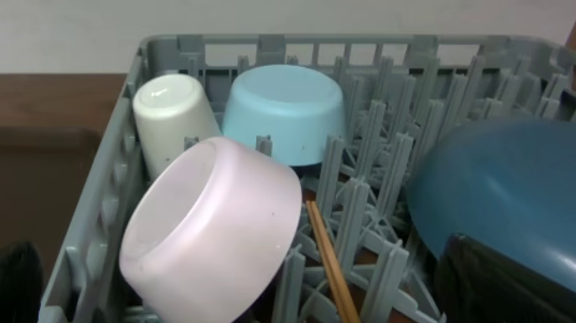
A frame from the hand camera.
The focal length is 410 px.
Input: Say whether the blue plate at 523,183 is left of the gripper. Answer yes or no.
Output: no
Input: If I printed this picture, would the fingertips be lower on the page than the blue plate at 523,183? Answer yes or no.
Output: Yes.
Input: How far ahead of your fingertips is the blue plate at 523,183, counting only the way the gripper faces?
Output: About 118 mm, forward only.
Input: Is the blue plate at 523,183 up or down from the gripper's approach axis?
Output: Go down.
